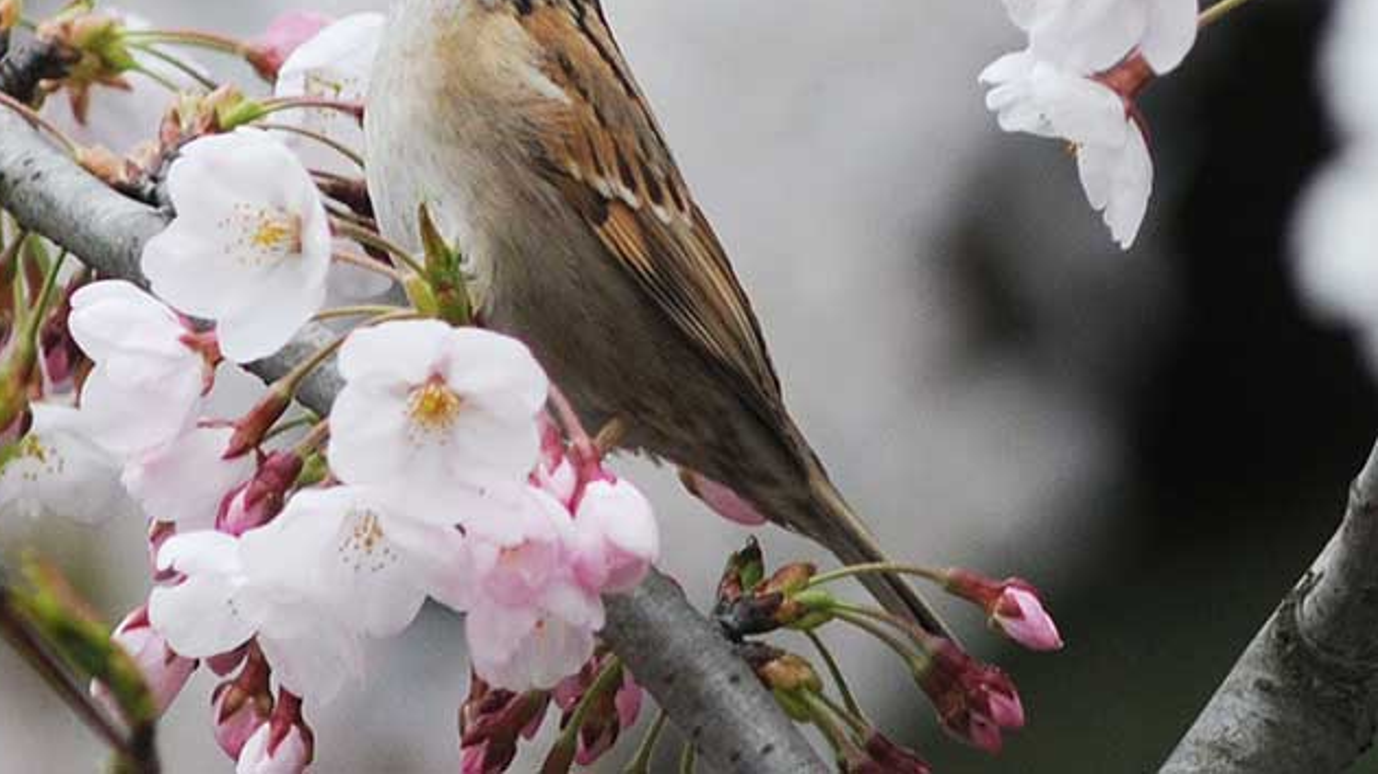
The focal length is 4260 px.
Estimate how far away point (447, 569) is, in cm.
48.3
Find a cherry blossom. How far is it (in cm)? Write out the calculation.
Pixel: (241, 241)
Edge pixels: (230, 134), (257, 359)
Size in the image = sqrt((257 - 230)^2 + (359 - 134)^2) = 227 px
Physical size: about 2.7 cm
Depth = focal length * physical size / size in the image = 4260 * 2.7 / 227 = 50.7 cm
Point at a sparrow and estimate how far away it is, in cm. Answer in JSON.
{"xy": [565, 165], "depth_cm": 65.1}
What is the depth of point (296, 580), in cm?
49.0
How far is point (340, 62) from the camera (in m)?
0.611
